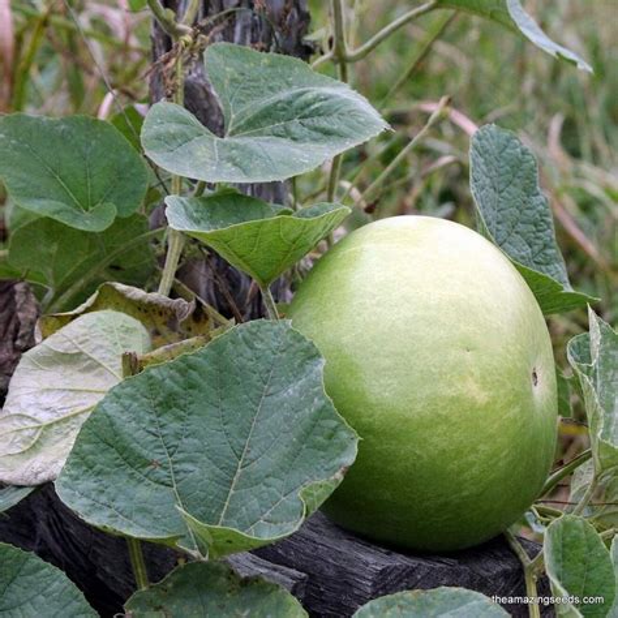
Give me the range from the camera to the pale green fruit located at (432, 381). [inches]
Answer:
39.6 in
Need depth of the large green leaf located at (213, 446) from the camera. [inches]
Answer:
38.8 in
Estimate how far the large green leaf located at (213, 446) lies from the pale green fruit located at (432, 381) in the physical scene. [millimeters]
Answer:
150 mm
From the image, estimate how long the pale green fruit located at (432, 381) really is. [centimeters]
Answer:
22.6 cm
